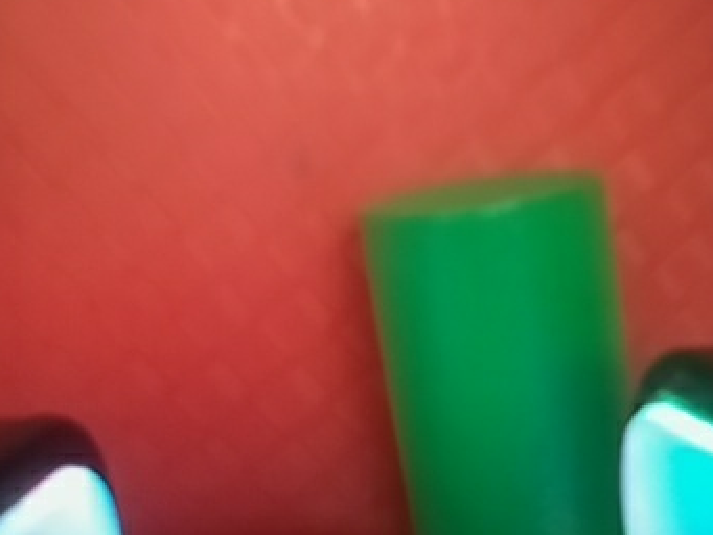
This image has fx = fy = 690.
From the lens, the point at (548, 414) is about 0.083 m away.
Relative to the camera, the point at (496, 245) sits at a depth of 0.080 m.
The estimated depth of the point at (5, 19) from the camera is 0.087 m.
The straight-line distance between the point at (9, 44) and the point at (237, 320) is 0.047 m.
The camera sees the point at (9, 44) at a depth of 0.088 m.
